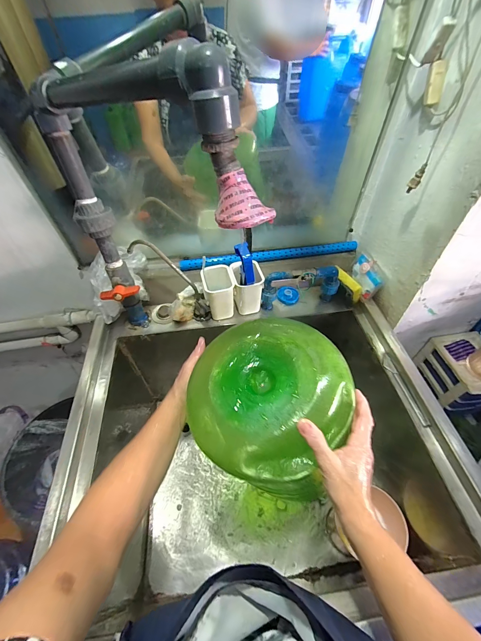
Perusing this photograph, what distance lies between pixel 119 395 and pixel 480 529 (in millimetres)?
1004

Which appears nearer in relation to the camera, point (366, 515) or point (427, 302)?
point (366, 515)

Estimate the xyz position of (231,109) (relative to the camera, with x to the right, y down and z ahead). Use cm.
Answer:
(-0.8, -20.0, 26.3)

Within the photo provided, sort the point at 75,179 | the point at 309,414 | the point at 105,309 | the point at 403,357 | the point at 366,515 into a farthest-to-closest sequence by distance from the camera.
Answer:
the point at 105,309, the point at 403,357, the point at 75,179, the point at 309,414, the point at 366,515

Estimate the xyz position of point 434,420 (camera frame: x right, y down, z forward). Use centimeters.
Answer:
(37.6, 19.5, 53.8)

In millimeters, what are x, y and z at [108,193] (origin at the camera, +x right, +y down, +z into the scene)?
(-304, -293, 639)

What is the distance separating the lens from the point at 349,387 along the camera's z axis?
38.5 centimetres

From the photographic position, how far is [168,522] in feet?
2.565

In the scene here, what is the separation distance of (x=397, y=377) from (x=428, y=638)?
0.426m

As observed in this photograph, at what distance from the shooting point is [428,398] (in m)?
0.568

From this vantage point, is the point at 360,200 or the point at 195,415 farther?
the point at 360,200

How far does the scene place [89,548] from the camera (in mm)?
289

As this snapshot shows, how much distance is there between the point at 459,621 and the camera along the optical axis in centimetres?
25.9

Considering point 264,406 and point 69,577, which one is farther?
point 264,406

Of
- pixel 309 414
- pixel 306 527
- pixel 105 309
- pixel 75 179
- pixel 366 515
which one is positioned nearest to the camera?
pixel 366 515

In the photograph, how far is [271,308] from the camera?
29.94 inches

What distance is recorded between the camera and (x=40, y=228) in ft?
2.221

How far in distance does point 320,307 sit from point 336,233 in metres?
0.221

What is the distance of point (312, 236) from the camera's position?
82.7 cm

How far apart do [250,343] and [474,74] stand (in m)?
0.531

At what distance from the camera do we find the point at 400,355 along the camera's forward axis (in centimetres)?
62.1

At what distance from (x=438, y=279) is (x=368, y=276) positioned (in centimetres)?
15.7

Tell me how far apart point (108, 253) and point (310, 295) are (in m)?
0.522
